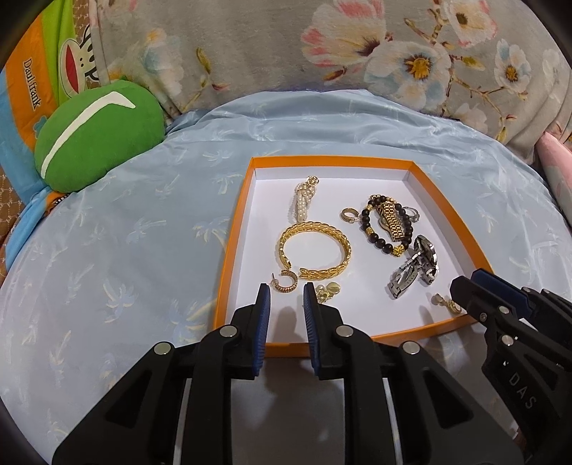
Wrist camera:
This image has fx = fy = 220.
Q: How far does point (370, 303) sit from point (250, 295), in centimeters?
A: Around 8.6 cm
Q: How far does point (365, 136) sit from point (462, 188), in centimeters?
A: Around 19.1 cm
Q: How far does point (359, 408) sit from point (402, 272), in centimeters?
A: Around 12.9 cm
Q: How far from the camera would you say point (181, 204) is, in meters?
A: Around 0.237 m
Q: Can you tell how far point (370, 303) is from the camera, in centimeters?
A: Around 14.2 cm
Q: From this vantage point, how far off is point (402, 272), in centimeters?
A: Around 14.9 cm
